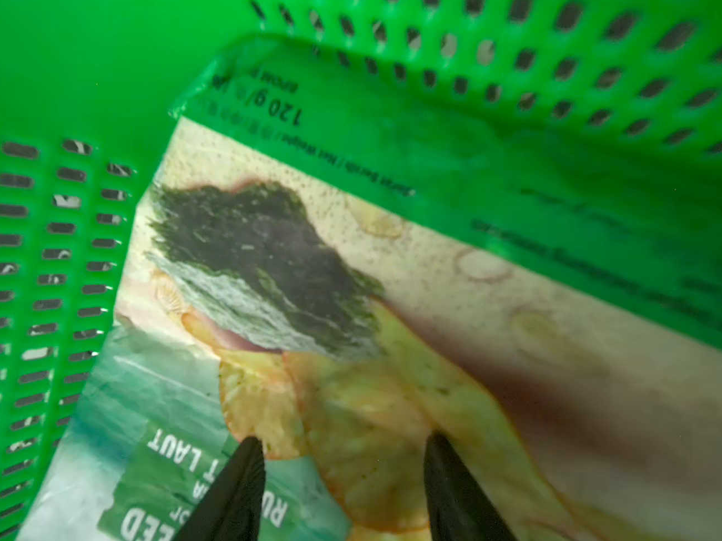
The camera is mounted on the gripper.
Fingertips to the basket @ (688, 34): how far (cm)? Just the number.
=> 10.2
